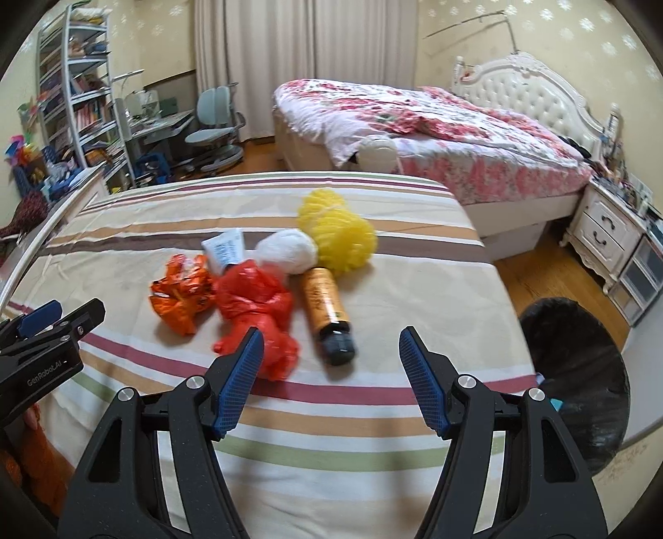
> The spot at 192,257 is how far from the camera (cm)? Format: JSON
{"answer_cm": 23.2}
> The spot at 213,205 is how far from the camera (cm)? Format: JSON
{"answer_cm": 30.8}
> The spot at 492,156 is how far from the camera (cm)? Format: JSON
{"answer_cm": 65.2}
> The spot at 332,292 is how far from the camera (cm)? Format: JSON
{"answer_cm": 17.5}
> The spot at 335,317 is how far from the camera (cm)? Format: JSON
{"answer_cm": 15.7}
